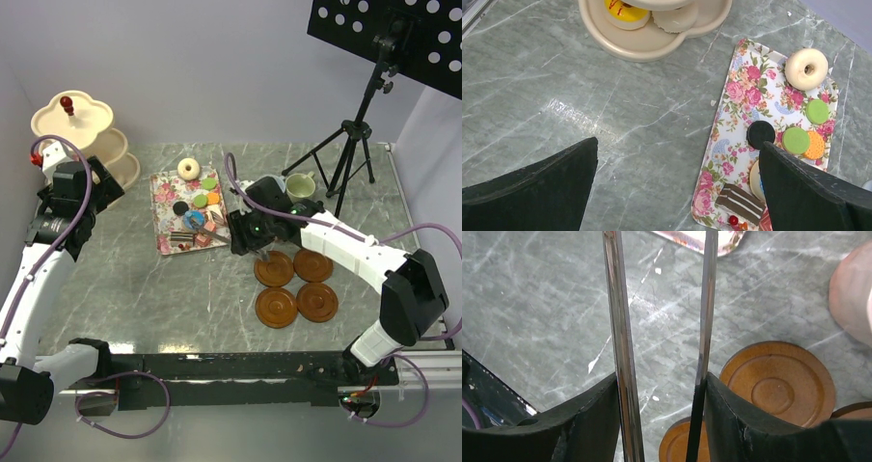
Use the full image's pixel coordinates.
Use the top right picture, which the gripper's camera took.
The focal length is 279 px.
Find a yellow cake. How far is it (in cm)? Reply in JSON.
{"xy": [626, 11], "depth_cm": 37.9}
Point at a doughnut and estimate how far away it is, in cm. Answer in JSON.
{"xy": [807, 68], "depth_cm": 47.1}
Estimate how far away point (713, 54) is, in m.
0.449
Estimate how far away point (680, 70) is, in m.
0.427
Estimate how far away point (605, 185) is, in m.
0.366
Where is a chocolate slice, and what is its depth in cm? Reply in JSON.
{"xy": [740, 203], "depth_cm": 38.8}
